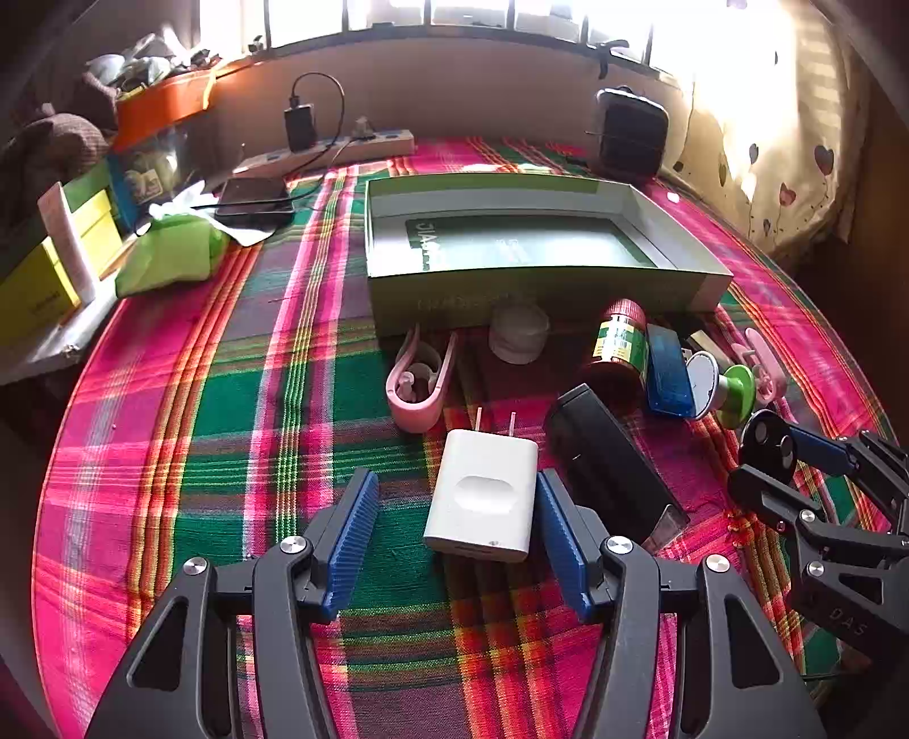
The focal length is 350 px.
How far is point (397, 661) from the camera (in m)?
0.085
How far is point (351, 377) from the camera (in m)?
0.155
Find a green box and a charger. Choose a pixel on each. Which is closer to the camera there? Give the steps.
Green box: pixel (540, 284), depth ~ 15.9 cm
Charger: pixel (483, 494), depth ~ 10.3 cm
Comparison: 10.3 < 15.9
Answer: charger
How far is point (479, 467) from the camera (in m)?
0.109
